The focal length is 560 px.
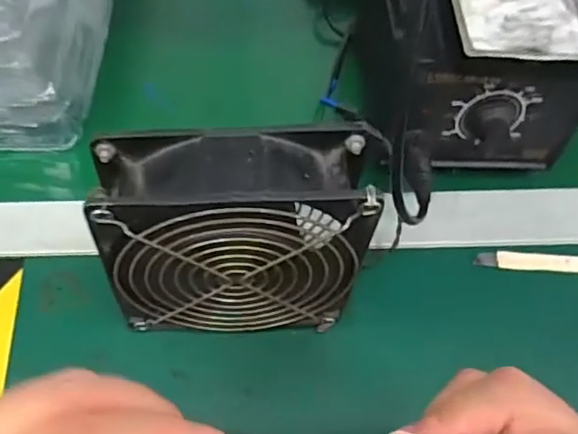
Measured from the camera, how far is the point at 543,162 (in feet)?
1.31

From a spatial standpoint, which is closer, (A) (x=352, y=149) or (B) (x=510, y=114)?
(A) (x=352, y=149)

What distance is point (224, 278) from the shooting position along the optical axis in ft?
0.86

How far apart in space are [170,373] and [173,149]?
0.13m

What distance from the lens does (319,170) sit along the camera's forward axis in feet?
0.83

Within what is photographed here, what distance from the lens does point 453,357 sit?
1.170 feet

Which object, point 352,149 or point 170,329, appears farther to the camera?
point 170,329

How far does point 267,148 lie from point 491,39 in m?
0.15

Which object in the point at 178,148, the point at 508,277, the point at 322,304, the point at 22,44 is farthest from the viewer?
the point at 508,277

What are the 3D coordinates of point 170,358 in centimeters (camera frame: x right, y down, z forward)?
(-6.8, 8.0, 30.4)

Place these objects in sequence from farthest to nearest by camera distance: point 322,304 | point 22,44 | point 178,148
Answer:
1. point 22,44
2. point 322,304
3. point 178,148

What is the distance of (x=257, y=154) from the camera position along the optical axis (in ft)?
0.77

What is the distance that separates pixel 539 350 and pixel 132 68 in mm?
638

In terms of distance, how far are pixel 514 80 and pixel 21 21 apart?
0.912ft

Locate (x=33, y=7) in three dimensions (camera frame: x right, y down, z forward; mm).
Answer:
(-149, -119, 330)

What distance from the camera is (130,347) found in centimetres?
30.4

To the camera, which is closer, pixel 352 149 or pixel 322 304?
pixel 352 149

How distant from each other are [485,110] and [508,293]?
0.11 meters

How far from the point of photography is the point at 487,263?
0.36m

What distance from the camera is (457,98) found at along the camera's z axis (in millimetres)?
356

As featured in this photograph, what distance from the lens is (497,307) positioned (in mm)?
364

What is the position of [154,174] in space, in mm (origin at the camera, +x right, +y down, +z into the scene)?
(-58, -17, 240)

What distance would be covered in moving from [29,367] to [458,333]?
0.26 metres
